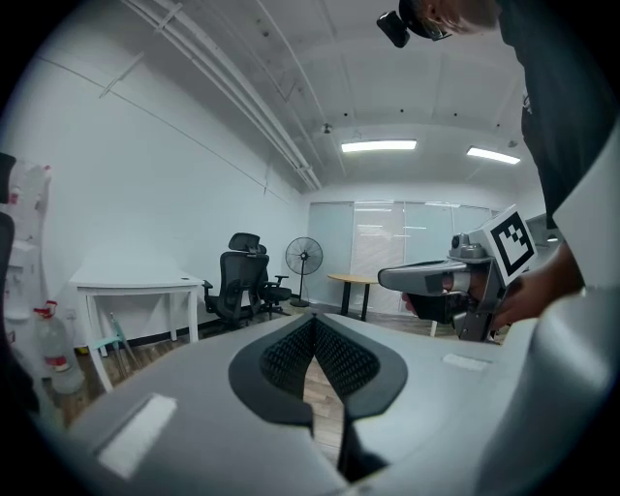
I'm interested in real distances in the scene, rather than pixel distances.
The Euclidean distance from pixel <261, 297> to pixel <285, 115> measures 312 cm.
The Euclidean distance from pixel <300, 200> to pixel <410, 208> measures 249 cm.
The Euclidean distance from pixel <203, 148> to pixel <245, 118> measures 99 cm.
Comparing pixel <285, 115> with pixel <410, 208>, the nearer to the camera is pixel <285, 115>.
Looking through the camera, pixel <203, 148> is about 126 cm away.
Pixel <245, 118> appears at a camera distance of 172 cm.
Measured from the camera, pixel <300, 200> is 353 cm away.
In this photo, of pixel <323, 282> and pixel <261, 297>, the one closer to the camera is pixel <261, 297>.
